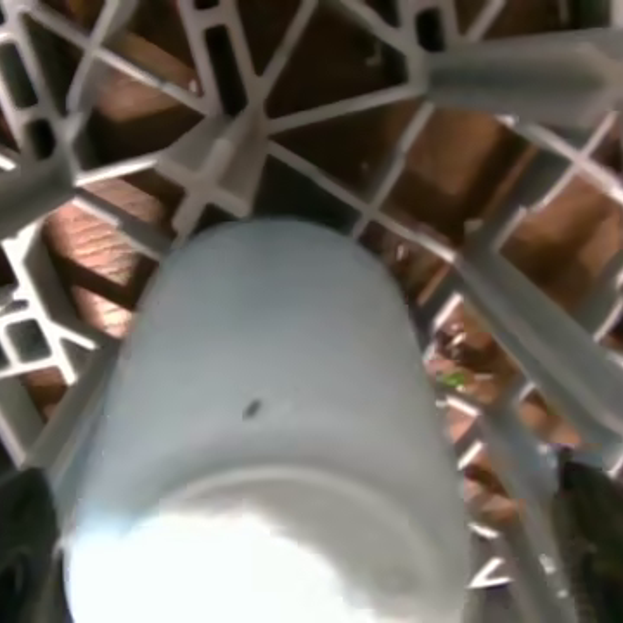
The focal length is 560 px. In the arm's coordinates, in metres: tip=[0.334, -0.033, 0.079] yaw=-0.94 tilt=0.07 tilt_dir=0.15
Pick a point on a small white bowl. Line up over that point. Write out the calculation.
Small white bowl: at (265, 398)
Spot straight below the gripper: (284, 333)
Offset right in the picture ≈ -0.004 m
Offset up in the picture ≈ 0.027 m (measured in the arm's xy plane; from this camera angle, the point appears below the landing spot)
Picture right, in the arm's axes = (cos(yaw), sin(yaw)) = (cos(-0.94), sin(-0.94)) = (0.590, -0.808)
Picture up, in the arm's axes = (-sin(yaw), cos(yaw)) = (0.808, 0.590)
Move = offset right × picture right + offset up × picture up = -0.004 × (0.590, -0.808) + 0.027 × (0.808, 0.590) = (0.019, 0.019) m
Goal = tip + move = (0.334, -0.033) + (0.019, 0.019) = (0.353, -0.014) m
Length of the move = √(0.019² + 0.019²) = 0.027 m
Lined up to begin with (within 0.02 m)? 0.027 ≥ 0.02, so no
